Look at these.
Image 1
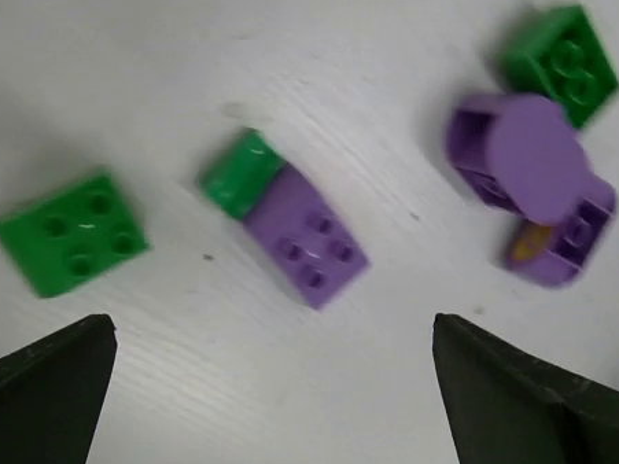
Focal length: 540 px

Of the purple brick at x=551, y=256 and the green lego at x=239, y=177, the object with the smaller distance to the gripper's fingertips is the green lego.
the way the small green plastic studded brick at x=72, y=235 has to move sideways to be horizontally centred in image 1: right.
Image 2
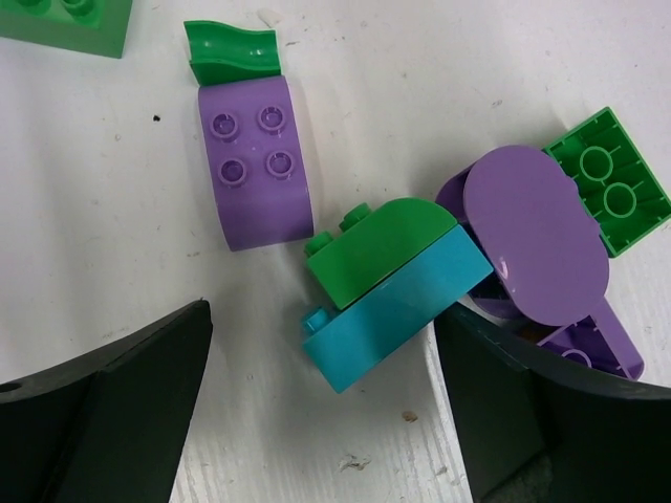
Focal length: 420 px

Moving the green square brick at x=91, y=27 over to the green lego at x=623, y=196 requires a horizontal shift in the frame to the right.
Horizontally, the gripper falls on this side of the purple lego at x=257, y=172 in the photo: right
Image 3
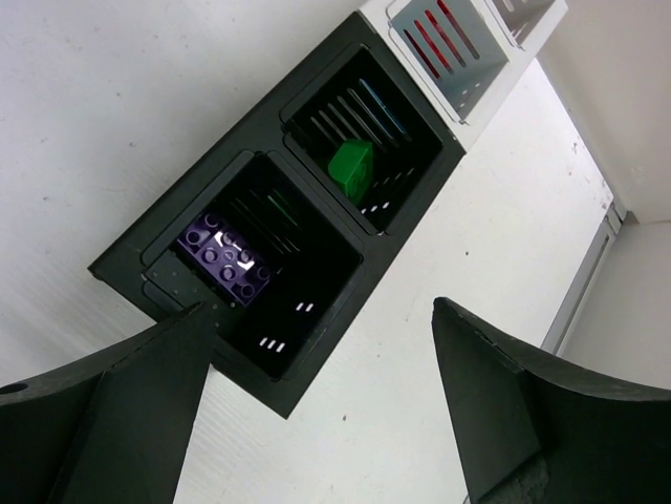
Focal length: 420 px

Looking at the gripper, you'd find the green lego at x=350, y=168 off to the right in this shot.
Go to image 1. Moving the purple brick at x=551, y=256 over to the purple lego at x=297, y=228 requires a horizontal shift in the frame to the left.
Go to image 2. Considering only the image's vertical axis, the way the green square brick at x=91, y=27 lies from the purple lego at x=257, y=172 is up.
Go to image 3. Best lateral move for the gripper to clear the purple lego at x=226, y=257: right.
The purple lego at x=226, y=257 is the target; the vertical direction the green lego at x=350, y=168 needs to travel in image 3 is down.
